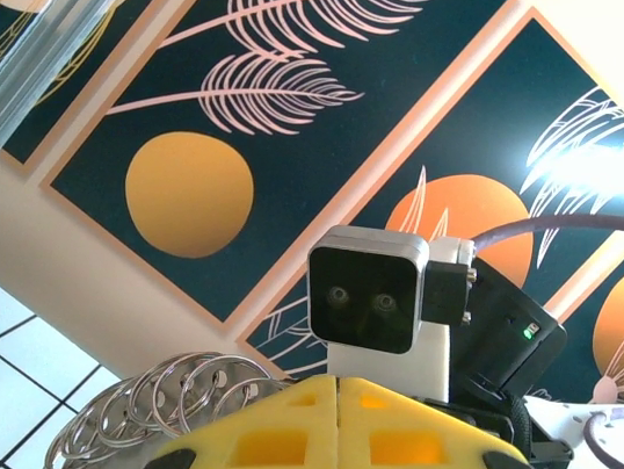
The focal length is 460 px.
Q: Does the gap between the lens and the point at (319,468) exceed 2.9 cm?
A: Yes
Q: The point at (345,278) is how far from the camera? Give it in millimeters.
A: 166 mm
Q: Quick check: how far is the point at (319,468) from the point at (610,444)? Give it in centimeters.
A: 33.6 cm
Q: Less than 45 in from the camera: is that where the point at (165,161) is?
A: Yes
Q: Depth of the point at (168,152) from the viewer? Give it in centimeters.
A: 64.0 cm
